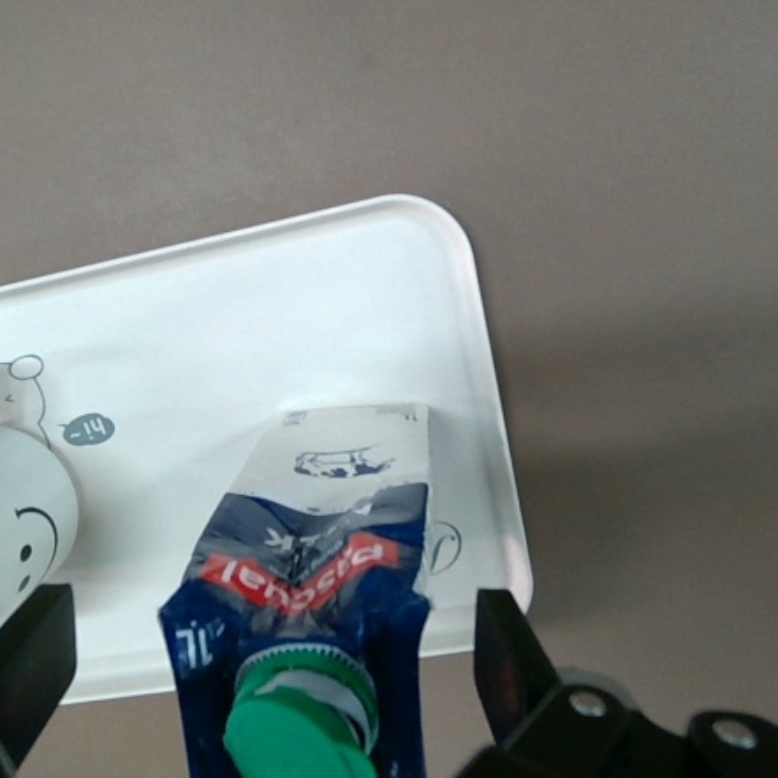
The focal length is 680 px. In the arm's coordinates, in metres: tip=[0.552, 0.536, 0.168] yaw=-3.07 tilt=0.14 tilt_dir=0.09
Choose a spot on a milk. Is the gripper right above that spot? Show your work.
Milk: pixel (314, 587)
Going straight down, the gripper lands at: (281, 606)
Gap right in the image ≈ 0.010 m
Gap up in the image ≈ 0.009 m
Image right, in the arm's axes = (cos(yaw), sin(yaw)) = (cos(-3.07), sin(-3.07)) = (-0.997, -0.072)
Image up, in the arm's axes = (-sin(yaw), cos(yaw)) = (0.072, -0.997)
Move = gap right × image right + gap up × image up = 0.010 × (-0.997, -0.072) + 0.009 × (0.072, -0.997) = (-0.009, -0.010) m
Target = tip + move = (0.552, 0.536) + (-0.009, -0.010) = (0.543, 0.526) m
Length of the move = √((-0.009)² + (-0.010)²) = 0.013 m
Lined up (within 0.02 m)? 0.013 < 0.02, so yes
